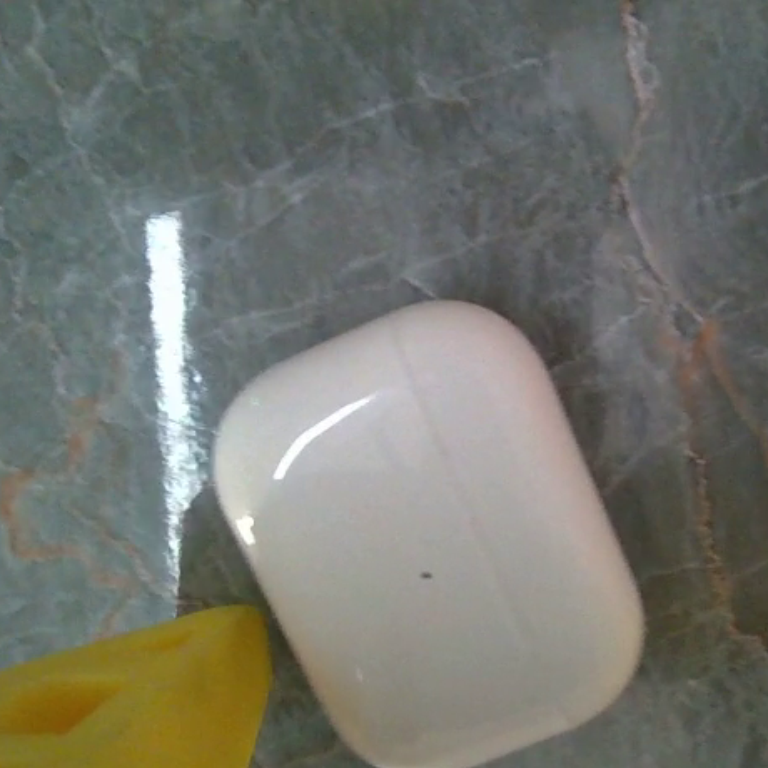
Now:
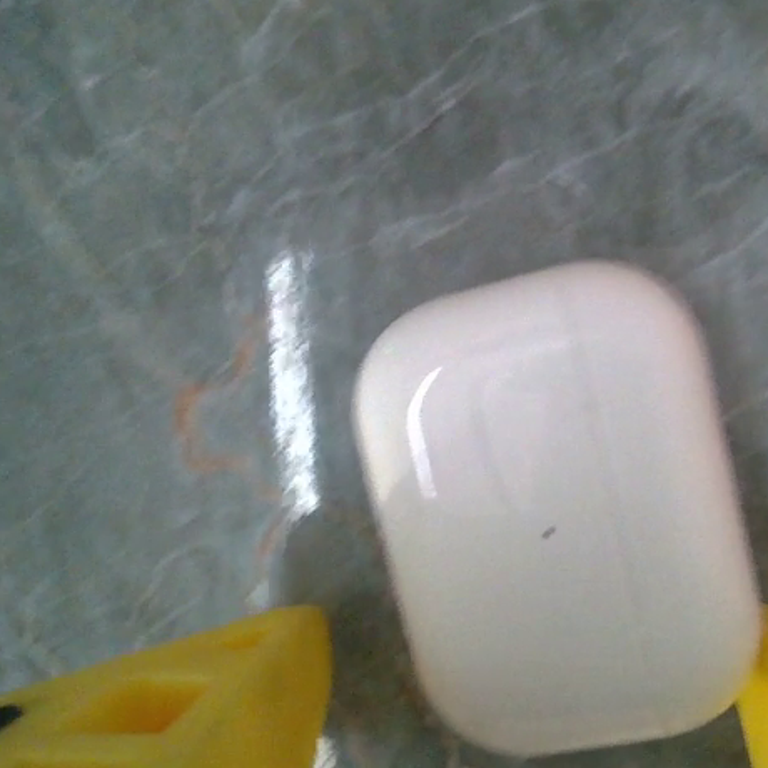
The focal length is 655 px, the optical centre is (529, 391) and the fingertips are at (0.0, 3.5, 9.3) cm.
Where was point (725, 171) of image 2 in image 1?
[571, 281]
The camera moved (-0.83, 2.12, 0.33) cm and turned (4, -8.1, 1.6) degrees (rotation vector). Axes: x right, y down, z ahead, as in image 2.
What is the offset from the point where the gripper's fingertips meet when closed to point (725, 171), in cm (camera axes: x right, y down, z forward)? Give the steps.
In image 1: (571, 281)
Lens distortion: small
Without the rotation = (571, 281) rotated by (-4, 8.1, -1.6) degrees = (662, 324)
Parallax in y = 324 - 171 = 153 px
Pixels from centre = 324 - 391 = -67 px
Depth = (focal length * move down - pixels from centre * move ahead) / parallax = (655 * 2.12 - (-67) * 0.33) / 153 = (1388.6 - (-22.11)) / 153 = 1410.71 / 153 = 9.2 cm
Right of the camera = (x - centre x) * depth / focal length = (725 - 529) * 9.2 / 655 = 2.8 cm
Down from the camera = (y - centre y) * depth / focal length = (171 - 391) * 9.2 / 655 = -3.1 cm
Offset = (right, down, depth) - fingertips = (2.8, -3.1, 9.2) - (0.0, 3.5, 9.3) = (2.8, -6.6, -0.1) cm
If I closed now, would that point be between the fingertips? no
